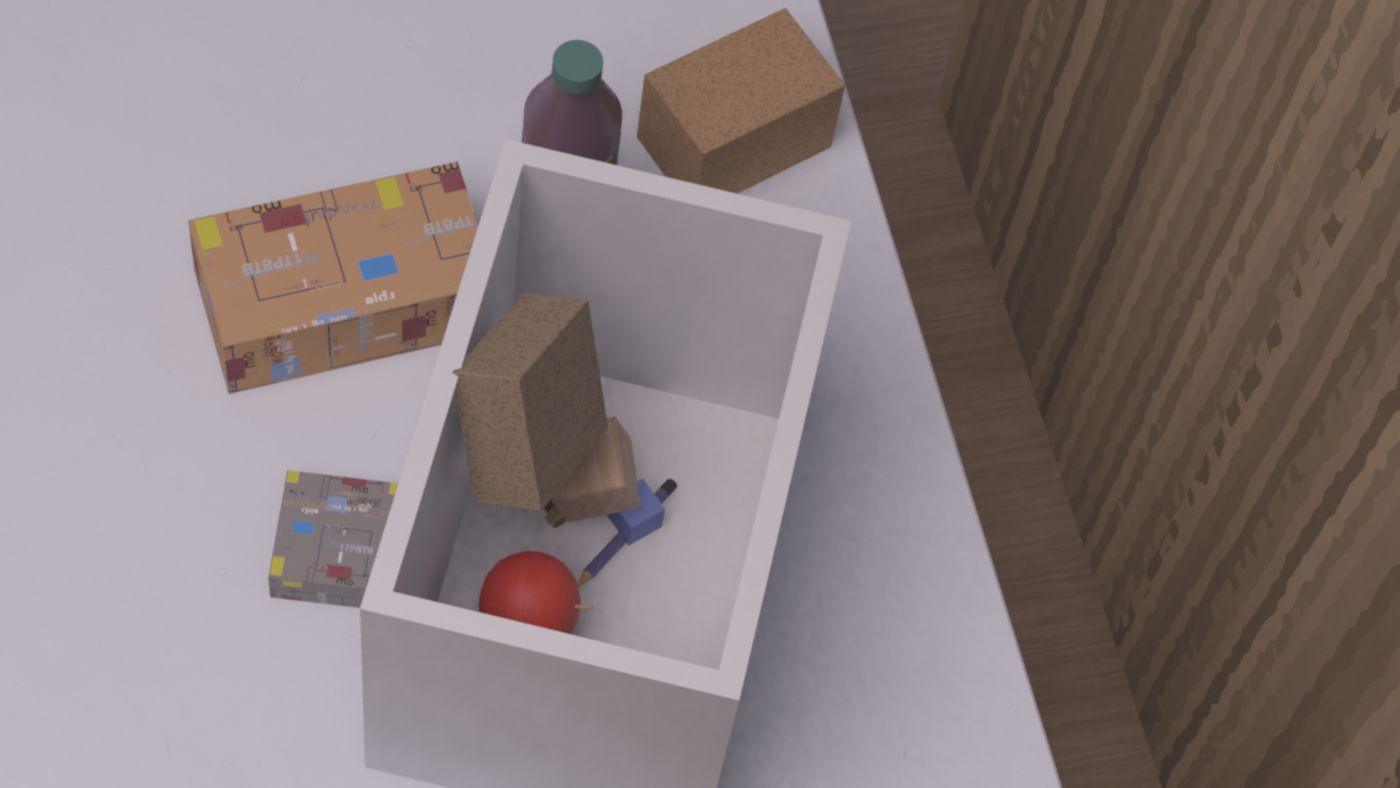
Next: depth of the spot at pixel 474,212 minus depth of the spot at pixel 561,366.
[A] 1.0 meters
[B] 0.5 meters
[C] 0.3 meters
C
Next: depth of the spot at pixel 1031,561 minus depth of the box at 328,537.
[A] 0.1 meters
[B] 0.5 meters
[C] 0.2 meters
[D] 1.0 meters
D
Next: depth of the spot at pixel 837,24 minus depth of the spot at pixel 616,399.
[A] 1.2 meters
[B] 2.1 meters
A
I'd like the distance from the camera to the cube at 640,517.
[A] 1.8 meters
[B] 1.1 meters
A
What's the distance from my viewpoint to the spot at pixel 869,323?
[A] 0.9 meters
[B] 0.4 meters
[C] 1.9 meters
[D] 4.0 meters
C
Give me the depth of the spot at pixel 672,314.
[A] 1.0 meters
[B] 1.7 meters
B
